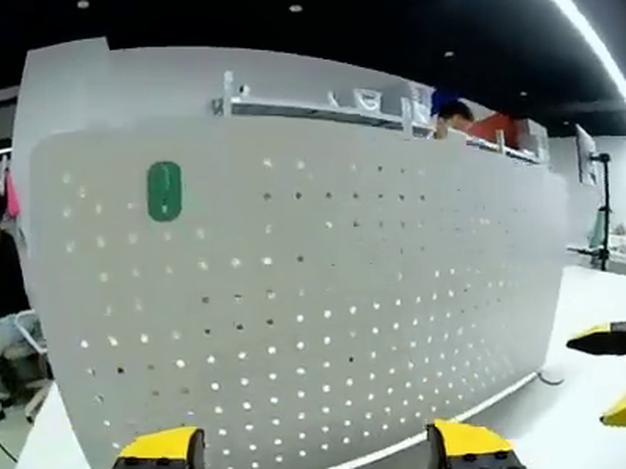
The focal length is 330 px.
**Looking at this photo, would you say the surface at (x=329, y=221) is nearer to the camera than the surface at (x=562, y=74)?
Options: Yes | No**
Yes

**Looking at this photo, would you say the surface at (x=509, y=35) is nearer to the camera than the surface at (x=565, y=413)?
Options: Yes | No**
No

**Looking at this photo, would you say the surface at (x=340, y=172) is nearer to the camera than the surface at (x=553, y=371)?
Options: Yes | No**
Yes

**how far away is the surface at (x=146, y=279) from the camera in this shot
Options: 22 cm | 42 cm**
22 cm

